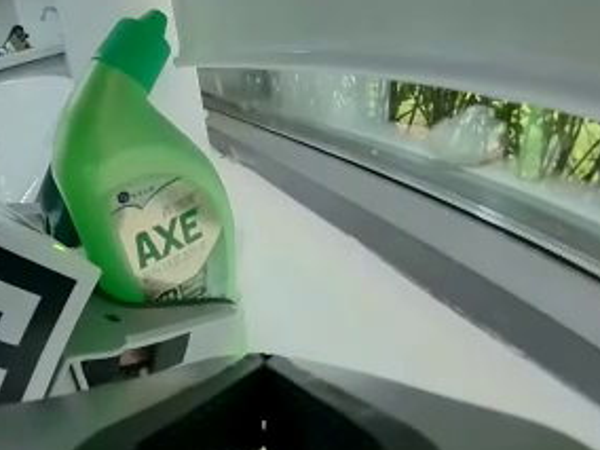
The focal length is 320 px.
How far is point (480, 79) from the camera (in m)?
0.10
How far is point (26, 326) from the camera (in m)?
0.08
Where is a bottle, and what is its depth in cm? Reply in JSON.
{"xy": [144, 195], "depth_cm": 15.1}
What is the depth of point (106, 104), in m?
0.13
